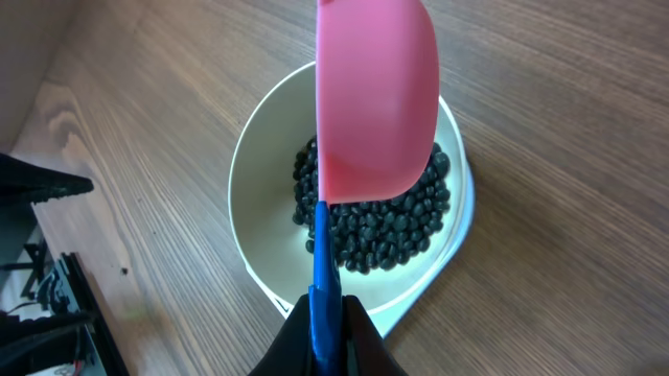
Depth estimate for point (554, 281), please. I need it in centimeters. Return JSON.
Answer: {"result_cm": 23.2}
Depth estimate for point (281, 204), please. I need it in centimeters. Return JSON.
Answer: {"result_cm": 28.4}
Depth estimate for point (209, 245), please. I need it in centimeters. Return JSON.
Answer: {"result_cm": 40.4}
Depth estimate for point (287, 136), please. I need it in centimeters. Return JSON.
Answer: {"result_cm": 27.6}
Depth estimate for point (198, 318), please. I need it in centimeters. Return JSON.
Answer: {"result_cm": 40.0}
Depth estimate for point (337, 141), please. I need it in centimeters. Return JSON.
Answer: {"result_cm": 10.3}
